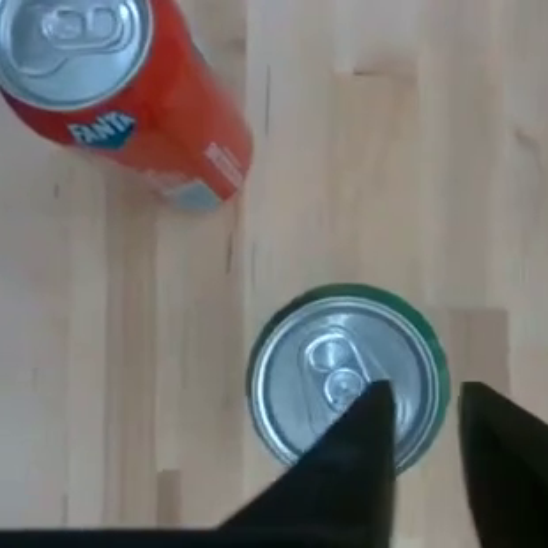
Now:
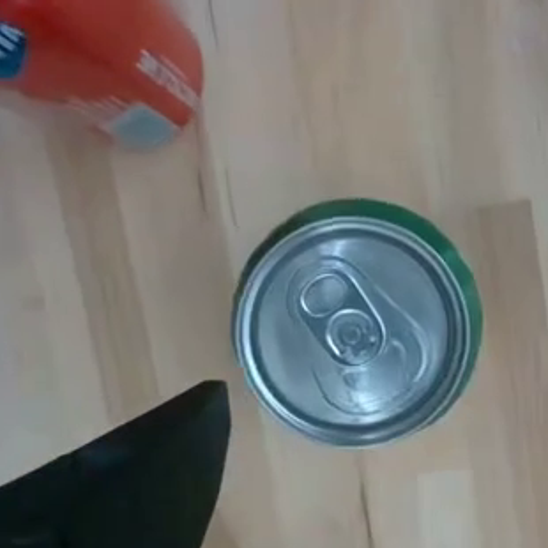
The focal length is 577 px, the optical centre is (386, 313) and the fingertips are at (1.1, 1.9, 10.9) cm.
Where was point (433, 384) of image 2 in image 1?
[405, 436]
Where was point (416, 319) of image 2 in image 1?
[397, 384]
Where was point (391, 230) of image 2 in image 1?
[389, 313]
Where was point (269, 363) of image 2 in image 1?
[276, 406]
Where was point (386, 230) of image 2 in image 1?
[384, 312]
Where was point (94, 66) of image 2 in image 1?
[175, 149]
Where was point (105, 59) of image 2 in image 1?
[184, 145]
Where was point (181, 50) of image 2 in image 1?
[239, 143]
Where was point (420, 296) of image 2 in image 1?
[403, 367]
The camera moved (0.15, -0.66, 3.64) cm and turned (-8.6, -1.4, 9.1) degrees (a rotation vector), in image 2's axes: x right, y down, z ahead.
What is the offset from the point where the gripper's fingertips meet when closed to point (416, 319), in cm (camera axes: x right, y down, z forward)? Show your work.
Same point in image 1: (397, 384)
Lens distortion: small
Without the rotation = (397, 384) rotated by (8.6, 1.4, -9.1) degrees = (415, 294)
Parallax in y = 294 − 319 = -25 px
Pixels from centre = 294 − 313 = -19 px
Depth = (focal length × move down − pixels from centre × move ahead) ÷ parallax = (577 × (-0.66) − (-19) × 3.64) ÷ (-25) = (-380.82 − (-69.16)) ÷ (-25) = -311.66 ÷ (-25) = 12.5 cm
Right of the camera = (x − centre x) × depth ÷ focal length = (416 − 386) × 12.5 ÷ 577 = 0.6 cm
Down from the camera = (y − centre y) × depth ÷ focal length = (319 − 313) × 12.5 ÷ 577 = 0.1 cm
Offset = (right, down, depth) − fingertips = (0.6, 0.1, 12.5) − (1.1, 1.9, 10.9) = (-0.5, -1.8, 1.6) cm
Is that point where the fingertips would close? no
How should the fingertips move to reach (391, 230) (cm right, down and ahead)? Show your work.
Same point in image 1: (389, 313)
Lens distortion: small
Without the rotation = (389, 313) rotated by (8.6, 1.4, -9.1) degrees = (396, 224)
Parallax in y = 224 − 230 = -6 px, too small to triangulate
Depth ≈ 13.2 cm
Right of the camera = (x − centre x) × depth ÷ focal length = (391 − 386) × 13.2 ÷ 577 = 0.1 cm
Down from the camera = (y − centre y) × depth ÷ focal length = (230 − 313) × 13.2 ÷ 577 = -1.9 cm
Offset = (right, down, depth) − fingertips = (0.1, -1.9, 13.2) − (1.1, 1.9, 10.9) = (-1.0, -3.8, 2.3) cm
Is that point where the fingertips would close? no
